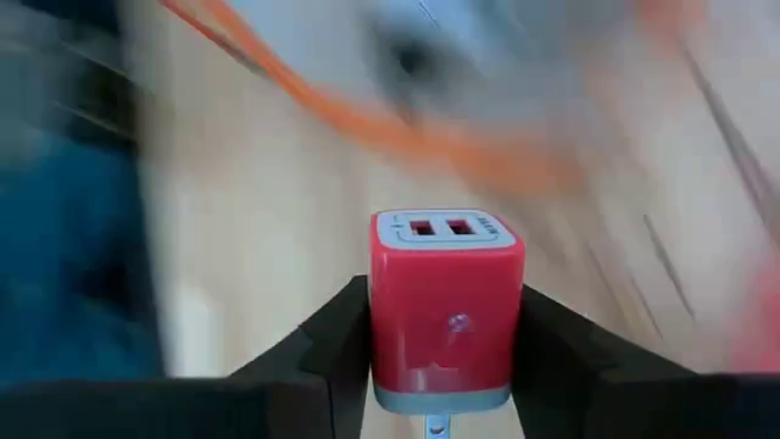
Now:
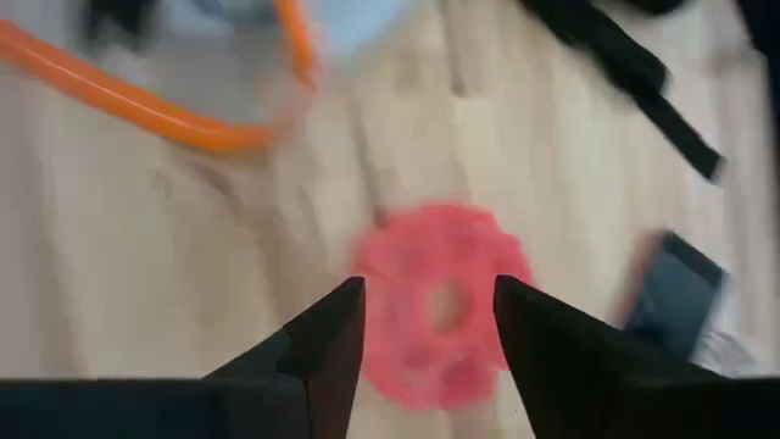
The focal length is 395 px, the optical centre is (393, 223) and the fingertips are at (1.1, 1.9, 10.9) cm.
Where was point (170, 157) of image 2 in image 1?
[471, 188]
